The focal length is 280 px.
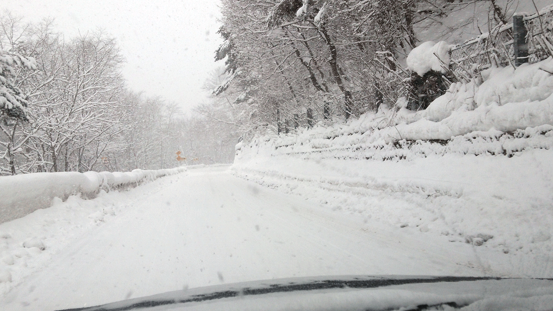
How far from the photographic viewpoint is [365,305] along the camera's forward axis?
51.0 inches

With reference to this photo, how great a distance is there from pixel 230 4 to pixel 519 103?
14970 millimetres

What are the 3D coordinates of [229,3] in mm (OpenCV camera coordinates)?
(-2666, -8557, 16023)

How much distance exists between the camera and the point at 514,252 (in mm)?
3365

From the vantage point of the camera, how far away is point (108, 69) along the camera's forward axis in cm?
1869

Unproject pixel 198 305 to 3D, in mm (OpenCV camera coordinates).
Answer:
(-391, 742, 1334)

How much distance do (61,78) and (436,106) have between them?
18380mm

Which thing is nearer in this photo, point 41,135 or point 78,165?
point 41,135

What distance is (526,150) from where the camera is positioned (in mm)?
4480

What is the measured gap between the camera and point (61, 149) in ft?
56.2

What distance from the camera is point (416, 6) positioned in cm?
1089

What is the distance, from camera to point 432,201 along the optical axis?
204 inches

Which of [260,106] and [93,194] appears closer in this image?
[93,194]

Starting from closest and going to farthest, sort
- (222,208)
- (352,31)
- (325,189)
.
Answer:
(222,208) → (325,189) → (352,31)

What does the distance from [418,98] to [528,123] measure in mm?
3644

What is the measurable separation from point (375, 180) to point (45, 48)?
19.3m

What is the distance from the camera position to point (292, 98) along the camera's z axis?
1743 centimetres

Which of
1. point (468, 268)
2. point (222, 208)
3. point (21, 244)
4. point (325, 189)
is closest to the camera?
point (468, 268)

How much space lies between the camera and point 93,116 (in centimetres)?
1564

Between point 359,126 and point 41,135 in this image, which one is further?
point 41,135

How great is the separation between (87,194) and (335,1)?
34.1ft

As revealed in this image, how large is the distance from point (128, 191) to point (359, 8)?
36.2 feet

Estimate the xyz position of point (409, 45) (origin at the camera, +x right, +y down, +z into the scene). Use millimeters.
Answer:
(5317, -4406, 11775)
